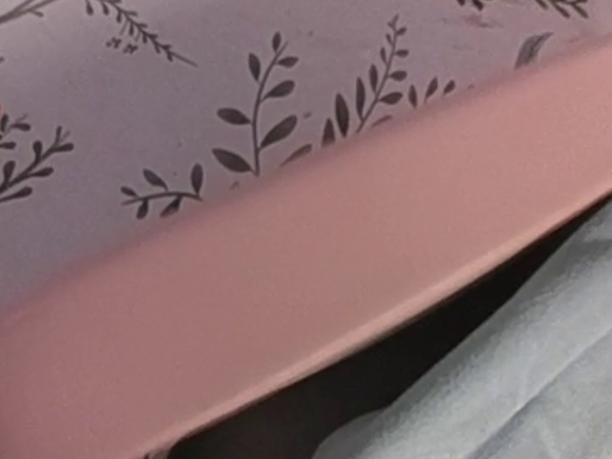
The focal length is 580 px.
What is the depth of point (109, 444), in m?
0.034
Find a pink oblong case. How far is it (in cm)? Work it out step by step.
Pixel: (263, 287)
Edge pixels: (357, 141), (437, 302)
Span in pixels = sqrt((437 - 357)**2 + (302 - 141)**2) = 180 px
Physical span ~ 1.3 cm
Depth = focal length * physical span / span in pixels = 580 * 1.3 / 180 = 4.2 cm
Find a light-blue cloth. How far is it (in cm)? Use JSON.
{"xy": [494, 447], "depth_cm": 12.2}
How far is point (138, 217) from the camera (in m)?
0.114
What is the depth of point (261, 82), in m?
0.125
